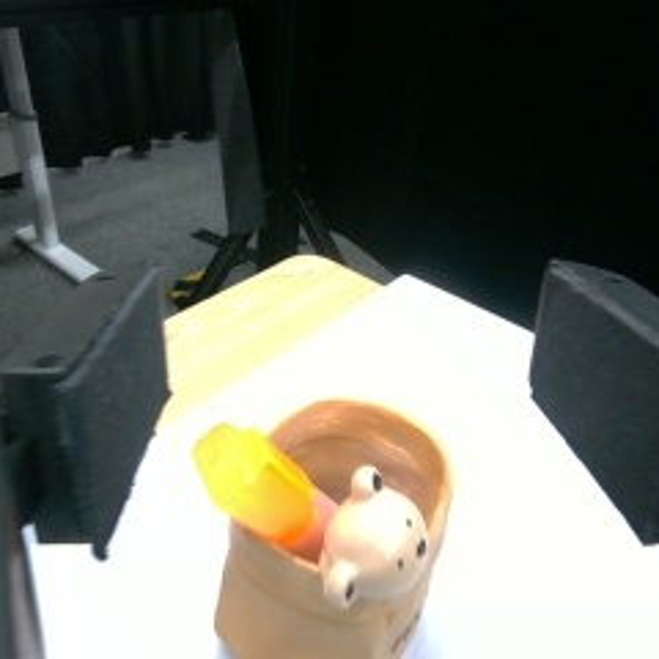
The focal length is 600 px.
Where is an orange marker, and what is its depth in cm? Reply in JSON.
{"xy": [256, 484], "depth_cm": 15.7}
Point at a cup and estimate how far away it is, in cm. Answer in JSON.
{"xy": [278, 610], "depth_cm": 18.1}
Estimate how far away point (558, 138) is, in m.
0.94
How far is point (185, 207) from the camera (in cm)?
201.2
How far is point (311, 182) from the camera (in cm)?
140.6
